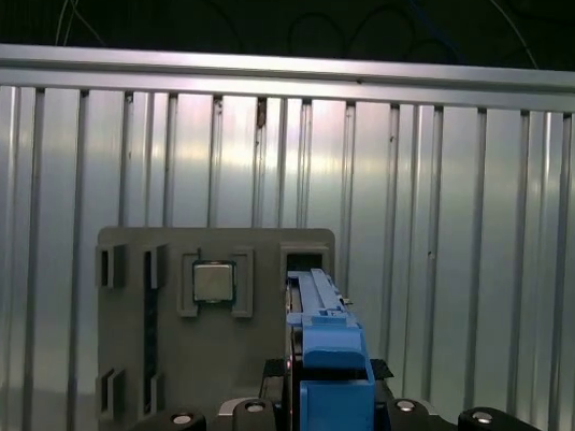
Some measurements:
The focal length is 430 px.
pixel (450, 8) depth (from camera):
120.1 centimetres
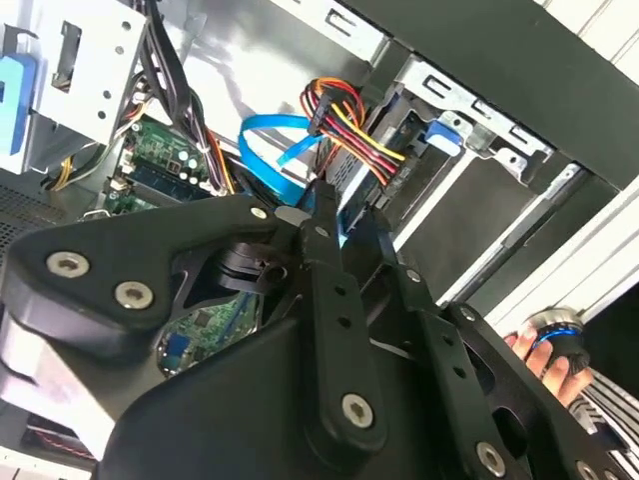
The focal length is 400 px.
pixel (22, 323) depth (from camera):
6.6 centimetres
